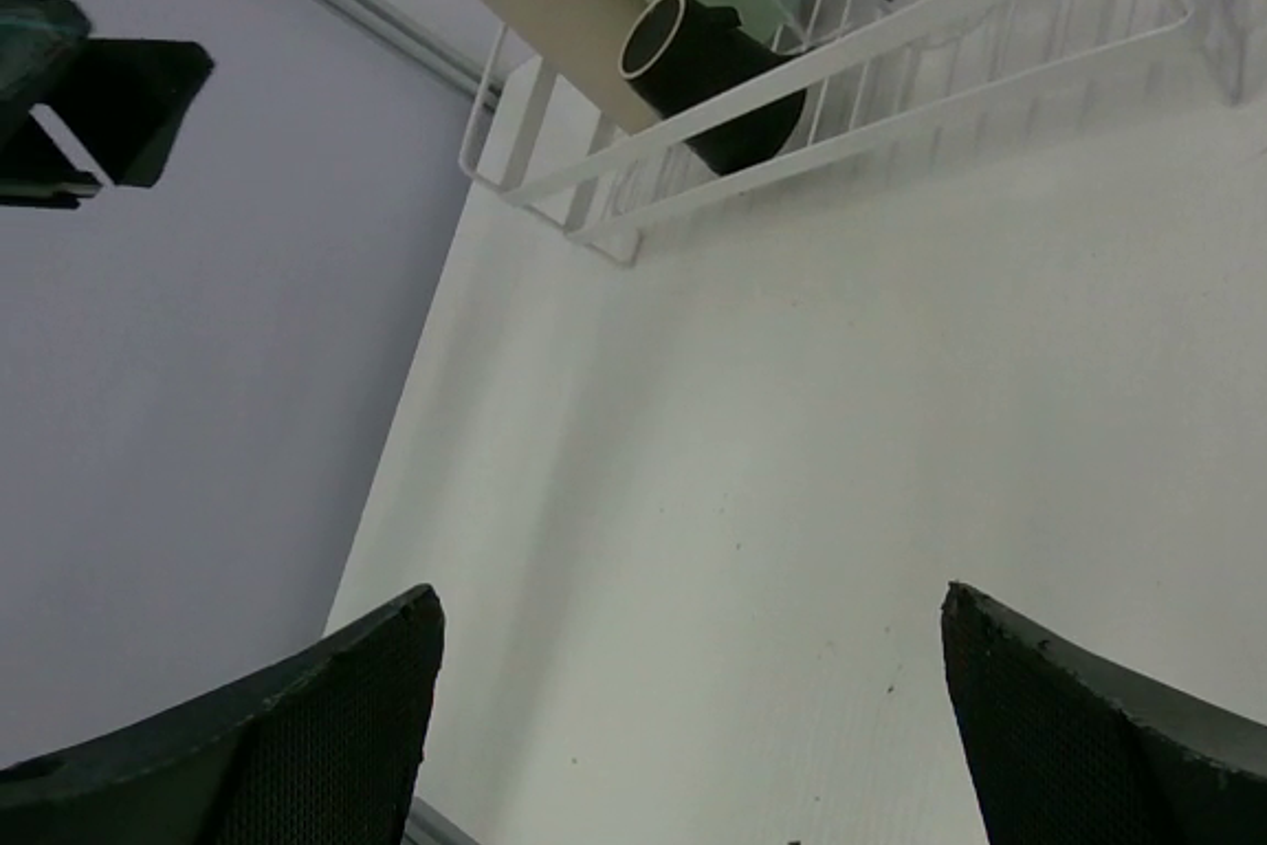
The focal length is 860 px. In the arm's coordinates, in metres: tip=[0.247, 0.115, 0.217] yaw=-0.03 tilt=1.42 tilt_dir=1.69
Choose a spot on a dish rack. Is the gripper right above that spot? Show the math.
Dish rack: pixel (1034, 23)
Spot straight below the gripper: (1144, 754)
Error right in the image ≈ 0.034 m (measured parallel to the ground, though from here the point appears left of the landing spot)
Error up in the image ≈ 0.331 m
Image right, in the arm's axes = (cos(yaw), sin(yaw)) = (cos(-0.03), sin(-0.03)) = (1.000, -0.030)
Image up, in the arm's axes = (-sin(yaw), cos(yaw)) = (0.030, 1.000)
Move = error right × image right + error up × image up = 0.034 × (1.000, -0.030) + 0.331 × (0.030, 1.000) = (0.044, 0.330) m
Target = tip + move = (0.247, 0.115) + (0.044, 0.330) = (0.291, 0.445) m
Distance to move = √(0.044² + 0.330²) = 0.333 m
Lined up (within 0.02 m)? 0.333 ≥ 0.02, so no
